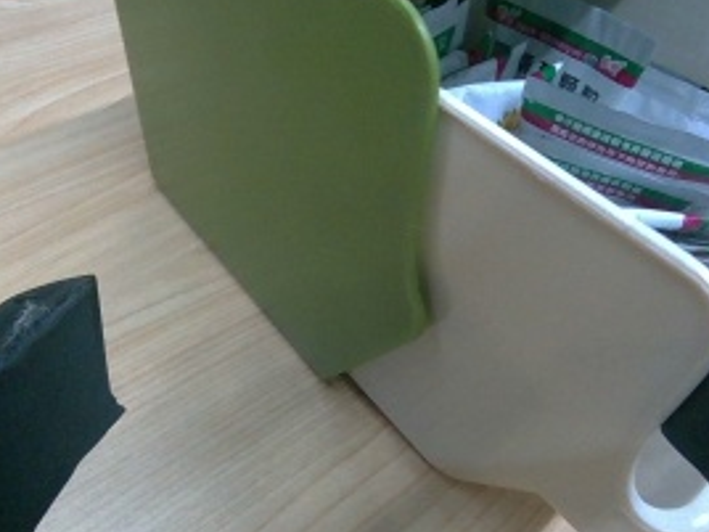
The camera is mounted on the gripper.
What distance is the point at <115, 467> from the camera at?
6.5 in
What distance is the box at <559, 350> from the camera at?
3.6 in
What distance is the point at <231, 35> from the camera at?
5.3 in
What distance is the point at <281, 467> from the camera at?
6.7 in
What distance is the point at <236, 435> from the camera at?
6.9 in
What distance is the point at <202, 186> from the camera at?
7.7 in
